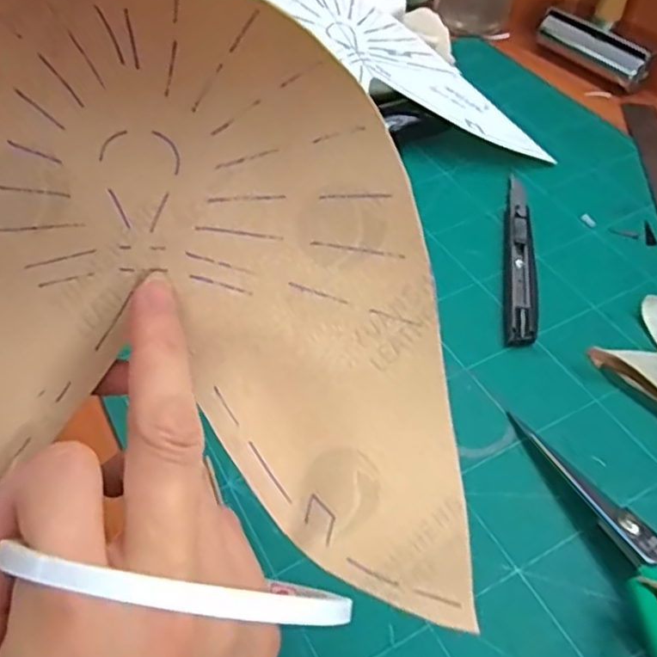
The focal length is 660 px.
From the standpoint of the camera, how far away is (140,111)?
18.7 centimetres

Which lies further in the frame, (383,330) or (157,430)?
(383,330)

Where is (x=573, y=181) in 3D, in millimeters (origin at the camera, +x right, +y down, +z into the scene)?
(180, -110, 502)

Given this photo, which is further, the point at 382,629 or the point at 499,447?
the point at 499,447

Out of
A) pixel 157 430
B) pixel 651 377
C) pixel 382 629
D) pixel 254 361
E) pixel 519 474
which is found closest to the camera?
pixel 157 430

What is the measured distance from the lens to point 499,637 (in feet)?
1.007

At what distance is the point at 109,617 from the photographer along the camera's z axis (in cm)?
15.4

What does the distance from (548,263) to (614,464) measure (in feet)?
0.467

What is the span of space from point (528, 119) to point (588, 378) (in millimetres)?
253

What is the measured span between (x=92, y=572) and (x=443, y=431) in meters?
0.123

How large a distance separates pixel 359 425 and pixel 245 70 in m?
0.117

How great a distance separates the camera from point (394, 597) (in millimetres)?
234

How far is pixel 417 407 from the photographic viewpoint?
223 millimetres

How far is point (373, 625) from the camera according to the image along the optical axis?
0.304 meters

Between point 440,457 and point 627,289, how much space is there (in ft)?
0.888

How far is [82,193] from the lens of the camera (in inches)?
7.58

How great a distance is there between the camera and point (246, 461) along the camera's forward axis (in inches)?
8.52

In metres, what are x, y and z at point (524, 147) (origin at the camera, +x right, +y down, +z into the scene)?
(0.148, -0.138, 0.509)

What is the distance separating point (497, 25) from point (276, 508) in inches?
22.81

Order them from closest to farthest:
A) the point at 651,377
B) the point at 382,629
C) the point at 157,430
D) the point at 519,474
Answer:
the point at 157,430
the point at 382,629
the point at 519,474
the point at 651,377

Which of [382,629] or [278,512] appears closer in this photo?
[278,512]

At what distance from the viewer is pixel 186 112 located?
0.611 ft

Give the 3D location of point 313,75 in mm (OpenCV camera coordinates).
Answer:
(-4, -67, 171)
